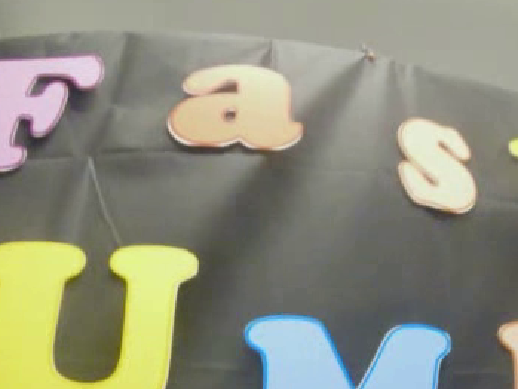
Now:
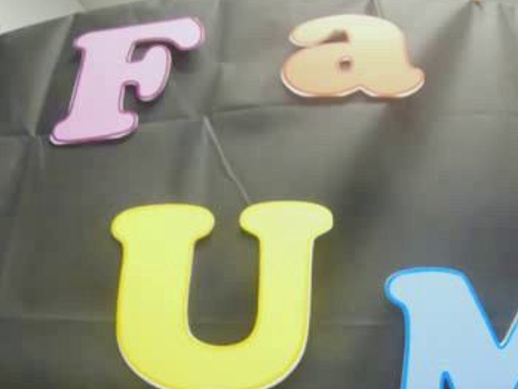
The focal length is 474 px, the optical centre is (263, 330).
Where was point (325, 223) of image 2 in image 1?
[191, 269]
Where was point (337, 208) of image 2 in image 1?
[204, 255]
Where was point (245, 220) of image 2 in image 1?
[115, 262]
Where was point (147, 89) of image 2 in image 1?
[40, 125]
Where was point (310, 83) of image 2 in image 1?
[194, 132]
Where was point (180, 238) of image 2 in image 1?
[51, 276]
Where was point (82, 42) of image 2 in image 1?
out of view
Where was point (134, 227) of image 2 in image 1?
[8, 262]
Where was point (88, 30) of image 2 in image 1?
out of view
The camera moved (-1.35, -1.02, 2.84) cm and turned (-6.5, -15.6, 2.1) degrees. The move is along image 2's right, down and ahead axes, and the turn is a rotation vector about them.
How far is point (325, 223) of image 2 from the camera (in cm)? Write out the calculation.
Same point in image 1: (191, 269)
Lens distortion: too large to triangulate
Depth ≈ 72.6 cm
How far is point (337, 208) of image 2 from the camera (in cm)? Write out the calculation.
Same point in image 1: (204, 255)
Lens distortion: too large to triangulate
Depth ≈ 73.5 cm
